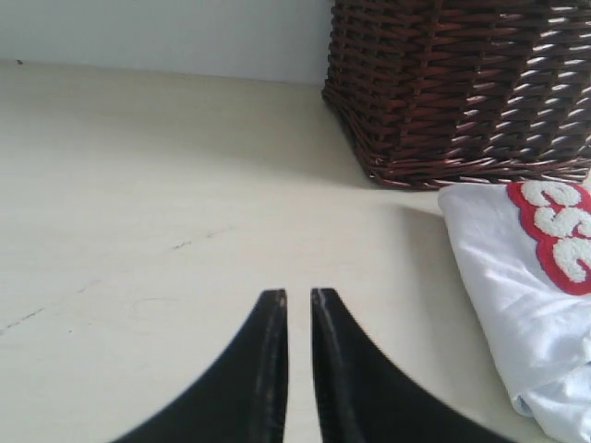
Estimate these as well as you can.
What side-to-side motion aligns the claw with the T-shirt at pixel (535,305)? Roughly 16.7 cm to the right.
How far forward until the jaws are level with the T-shirt? Approx. 17.4 cm.
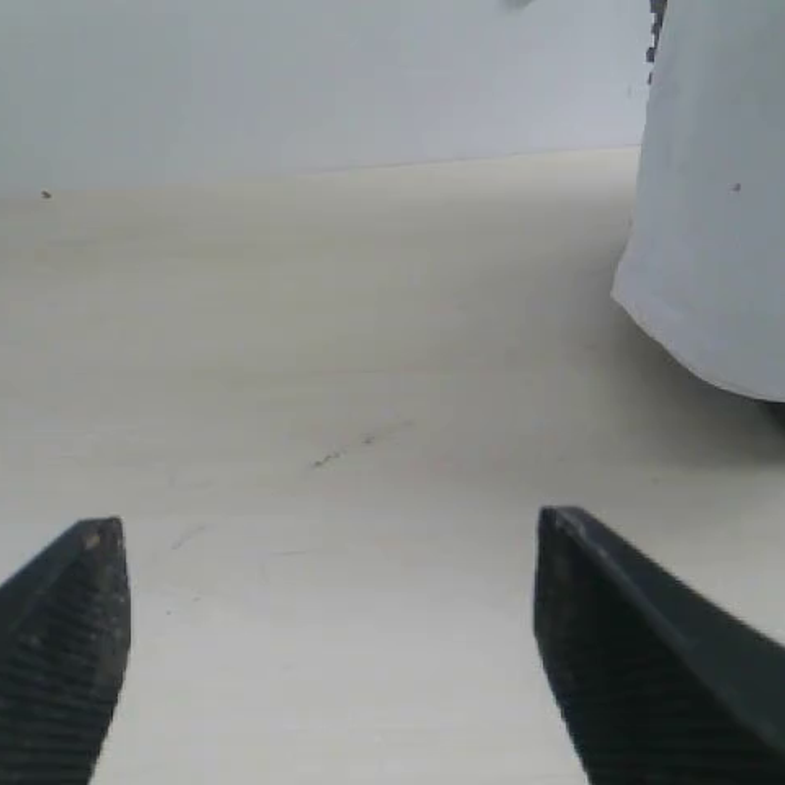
What side-to-side motion aligns the claw with the T-shirt at pixel (756,215)? Roughly 16.8 cm to the right.
How far forward until the jaws are level with the T-shirt at pixel (756,215)? Approx. 21.4 cm.
